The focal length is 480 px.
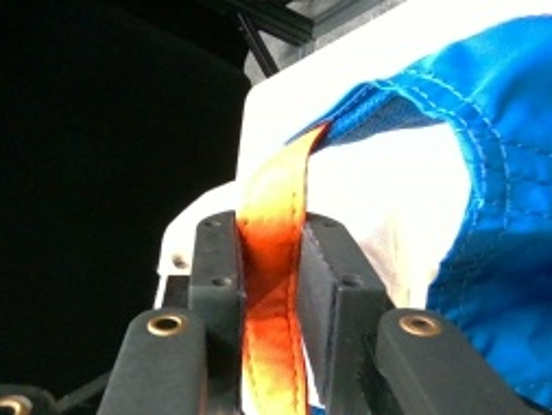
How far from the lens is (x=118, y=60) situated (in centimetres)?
139.1

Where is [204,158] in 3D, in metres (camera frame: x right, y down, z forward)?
(-0.242, -0.163, 1.567)

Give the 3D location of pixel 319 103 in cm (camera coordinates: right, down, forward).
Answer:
(5.4, -13.2, 61.7)

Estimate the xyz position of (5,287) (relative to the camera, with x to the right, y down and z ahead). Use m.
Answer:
(-0.664, 0.195, 1.094)

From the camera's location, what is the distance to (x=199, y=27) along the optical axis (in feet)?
5.328

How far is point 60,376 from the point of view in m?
1.161

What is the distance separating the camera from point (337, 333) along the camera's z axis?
0.262 feet

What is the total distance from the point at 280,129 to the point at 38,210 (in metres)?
0.803

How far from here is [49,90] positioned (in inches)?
48.47

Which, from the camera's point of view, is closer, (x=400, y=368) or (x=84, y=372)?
(x=400, y=368)

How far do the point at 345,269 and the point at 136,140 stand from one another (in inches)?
55.20

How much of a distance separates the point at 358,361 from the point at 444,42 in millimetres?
468

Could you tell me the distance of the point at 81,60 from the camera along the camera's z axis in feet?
4.285

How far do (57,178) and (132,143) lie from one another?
255 mm

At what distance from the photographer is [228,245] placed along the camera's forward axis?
9.3 centimetres

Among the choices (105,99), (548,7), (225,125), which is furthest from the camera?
(225,125)

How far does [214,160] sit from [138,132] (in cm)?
29.1

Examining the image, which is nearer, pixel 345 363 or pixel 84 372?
pixel 345 363

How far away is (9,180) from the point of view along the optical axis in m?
1.131

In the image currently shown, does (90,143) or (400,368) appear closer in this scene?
(400,368)

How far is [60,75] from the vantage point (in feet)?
4.121

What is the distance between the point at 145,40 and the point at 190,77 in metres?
0.188

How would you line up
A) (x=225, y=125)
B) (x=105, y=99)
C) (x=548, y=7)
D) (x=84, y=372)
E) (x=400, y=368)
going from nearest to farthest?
1. (x=400, y=368)
2. (x=548, y=7)
3. (x=84, y=372)
4. (x=105, y=99)
5. (x=225, y=125)
